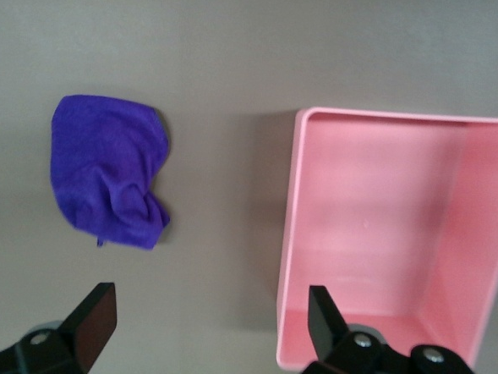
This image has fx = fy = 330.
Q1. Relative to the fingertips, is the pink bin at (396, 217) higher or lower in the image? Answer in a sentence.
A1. The pink bin at (396, 217) is higher in the image.

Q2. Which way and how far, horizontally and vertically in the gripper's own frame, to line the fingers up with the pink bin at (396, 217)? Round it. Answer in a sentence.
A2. To line the gripper up with the pink bin at (396, 217) in its own frame, it should move 23 centimeters right and 4 centimeters down.

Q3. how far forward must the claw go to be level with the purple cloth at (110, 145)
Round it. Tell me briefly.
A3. Approx. 27 centimeters.

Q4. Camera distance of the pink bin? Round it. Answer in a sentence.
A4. It's 45 centimeters away.

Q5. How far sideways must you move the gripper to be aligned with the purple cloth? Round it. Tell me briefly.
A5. 15 centimeters left to line up with the purple cloth.

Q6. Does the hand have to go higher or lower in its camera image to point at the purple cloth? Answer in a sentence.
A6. Camera frame says up.

